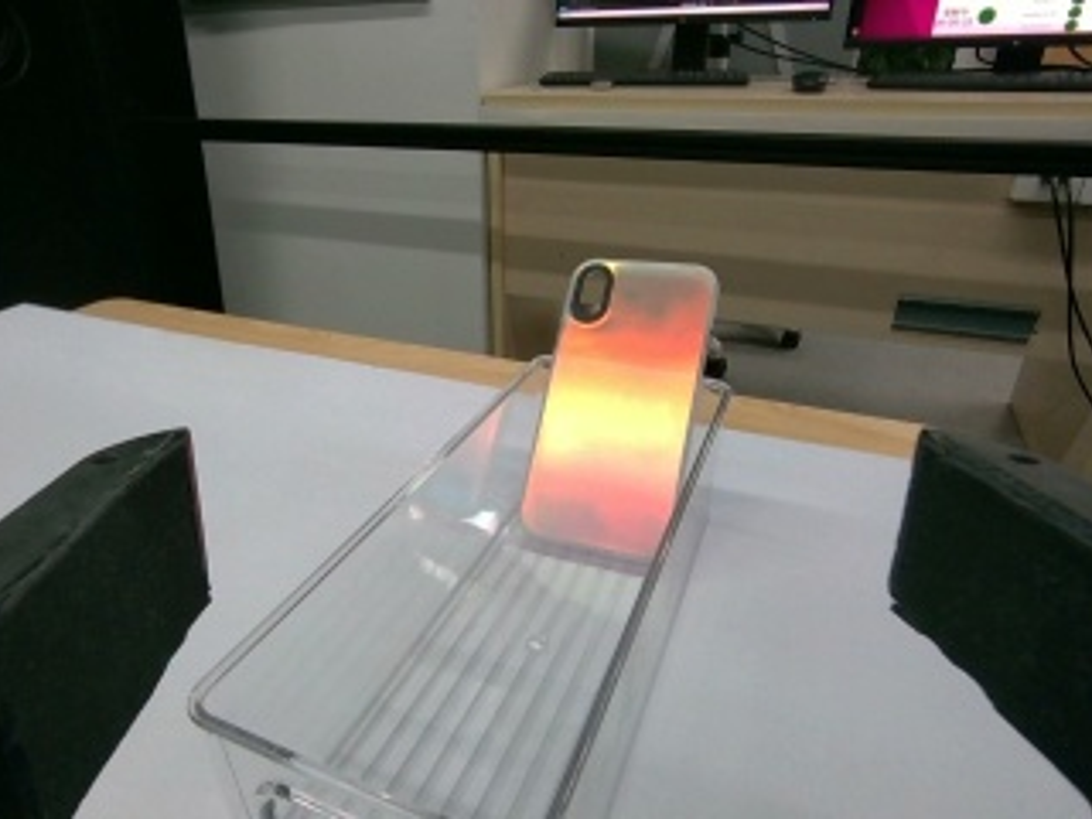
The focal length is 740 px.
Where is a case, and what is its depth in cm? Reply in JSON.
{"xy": [619, 411], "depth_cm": 35.6}
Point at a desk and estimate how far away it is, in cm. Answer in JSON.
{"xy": [854, 189], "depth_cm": 128.8}
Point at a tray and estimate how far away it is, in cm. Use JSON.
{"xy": [274, 684], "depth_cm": 21.7}
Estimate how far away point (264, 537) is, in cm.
37.2
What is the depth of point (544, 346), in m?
2.018
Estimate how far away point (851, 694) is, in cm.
27.2
